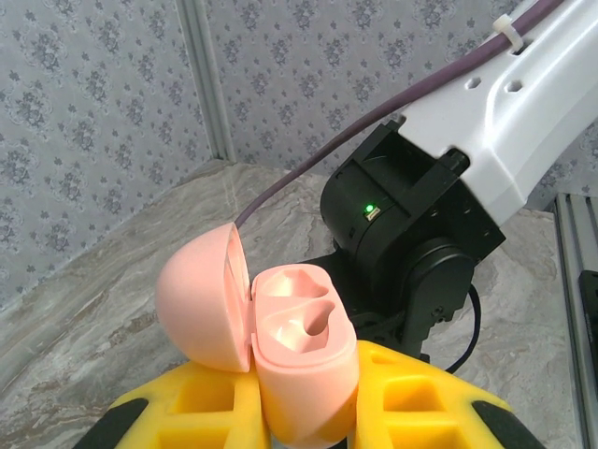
Question: Which one is closer to the lens, point (171, 216) or the pink charging case at pixel (299, 374), in this image? Answer in JSON.
Answer: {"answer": "pink charging case at pixel (299, 374)"}

Question: Which one is closer to the lens, point (465, 124) or point (441, 396), in this image? Answer in JSON.
Answer: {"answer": "point (441, 396)"}

Question: Which one is closer to the lens, point (495, 42) or point (310, 234), in this image? Answer in JSON.
Answer: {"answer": "point (495, 42)"}

Question: Which one is closer to the lens, point (375, 41) or point (154, 314), in this image? Answer in JSON.
Answer: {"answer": "point (154, 314)"}

Question: What is the distance between point (441, 396) and the pink charging case at pixel (299, 374), measured point to point (mm)? Answer in JSON.
Answer: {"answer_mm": 25}

Question: What is the direct line distance between point (310, 234) and point (375, 41) (mm)? Answer in JSON.
Answer: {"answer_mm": 361}

Question: Roughly how far is point (465, 124) from point (495, 42) in the actual scene (mm)? Answer in JSON.
Answer: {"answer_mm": 41}

Question: How far is point (154, 314) away from point (171, 216) (mm)? Answer in JSON.
Answer: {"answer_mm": 243}

